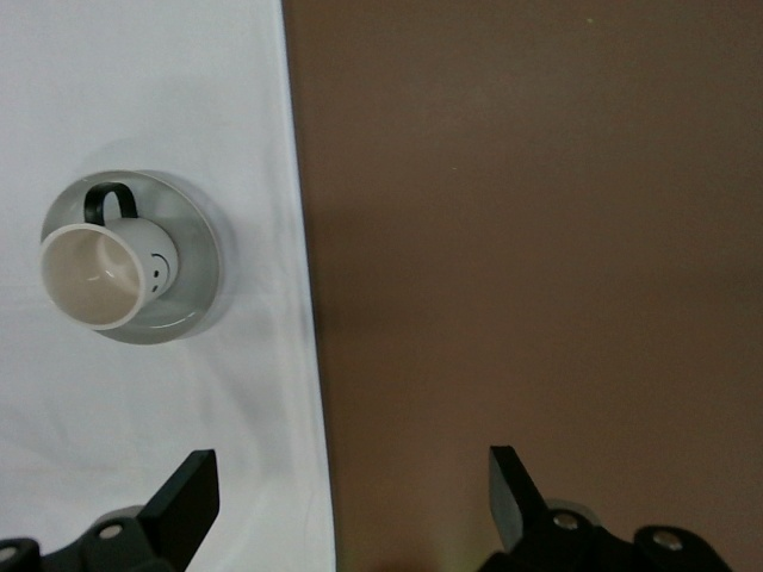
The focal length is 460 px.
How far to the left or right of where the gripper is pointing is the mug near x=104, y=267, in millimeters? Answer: It's 285 mm to the left.
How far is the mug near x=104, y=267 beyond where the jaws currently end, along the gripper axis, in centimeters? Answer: 33.4 cm more.
